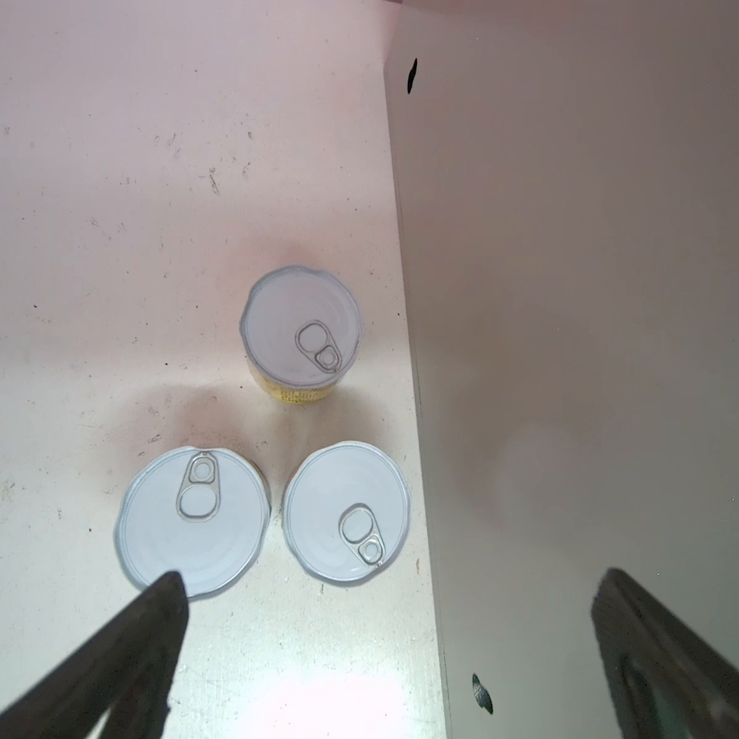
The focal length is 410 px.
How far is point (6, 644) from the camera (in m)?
0.233
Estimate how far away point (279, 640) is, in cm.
26.7
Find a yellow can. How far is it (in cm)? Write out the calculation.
Position in the image: (300, 319)
Edges: (241, 320), (357, 350)
Size in pixels = √((357 - 241)² + (350 - 320)²) = 120 px
Physical size ≈ 7.1 cm
Distance from the camera = focal length · physical size / size in pixels = 410 · 7.1 / 120 = 24.3 cm
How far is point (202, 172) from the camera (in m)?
0.322
